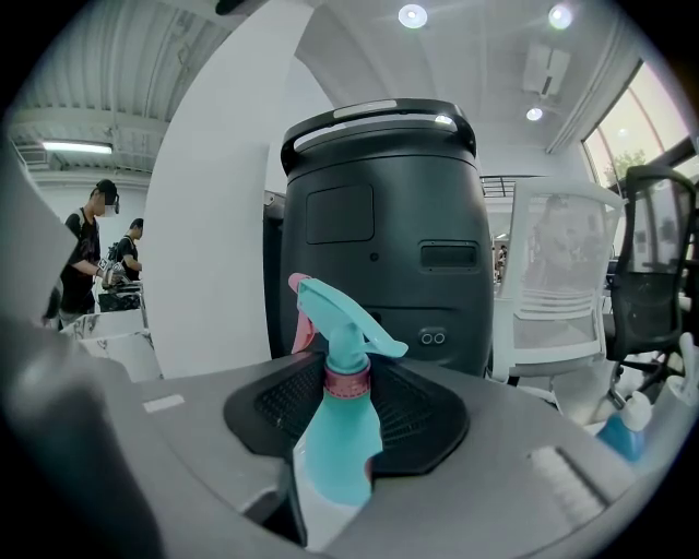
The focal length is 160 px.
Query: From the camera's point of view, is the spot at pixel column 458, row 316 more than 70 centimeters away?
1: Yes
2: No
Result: 2
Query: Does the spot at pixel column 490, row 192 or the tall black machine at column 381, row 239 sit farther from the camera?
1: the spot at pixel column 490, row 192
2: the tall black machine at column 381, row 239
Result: 1
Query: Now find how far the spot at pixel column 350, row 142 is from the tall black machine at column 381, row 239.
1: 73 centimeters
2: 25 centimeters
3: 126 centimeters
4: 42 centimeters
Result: 2
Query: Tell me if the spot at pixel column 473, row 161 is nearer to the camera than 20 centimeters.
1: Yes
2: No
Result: 2
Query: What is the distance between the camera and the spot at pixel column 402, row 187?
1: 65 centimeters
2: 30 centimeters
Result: 2
